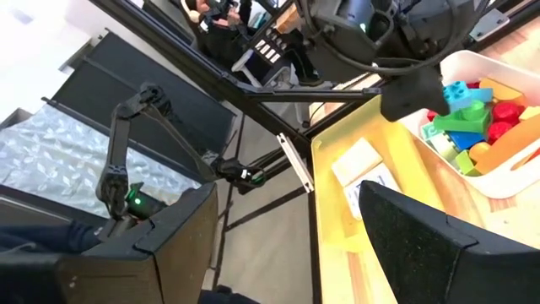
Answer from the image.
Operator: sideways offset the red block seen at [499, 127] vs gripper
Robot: 29.1 cm right.
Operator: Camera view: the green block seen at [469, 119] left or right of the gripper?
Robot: Right.
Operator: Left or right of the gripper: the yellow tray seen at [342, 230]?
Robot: Right.
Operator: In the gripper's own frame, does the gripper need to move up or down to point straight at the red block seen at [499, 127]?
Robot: Down.
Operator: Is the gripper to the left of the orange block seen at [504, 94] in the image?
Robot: Yes.
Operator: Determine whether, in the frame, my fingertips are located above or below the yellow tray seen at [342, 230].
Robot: Above.
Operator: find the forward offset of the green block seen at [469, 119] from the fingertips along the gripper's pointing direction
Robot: 27.4 cm.
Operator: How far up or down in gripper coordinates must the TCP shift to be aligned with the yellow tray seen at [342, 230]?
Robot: 25.6 cm down.
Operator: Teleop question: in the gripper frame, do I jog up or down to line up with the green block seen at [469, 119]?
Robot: Down.
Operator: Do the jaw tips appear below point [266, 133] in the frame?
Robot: Yes.
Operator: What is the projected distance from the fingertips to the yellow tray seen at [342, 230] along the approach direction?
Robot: 31.8 cm.
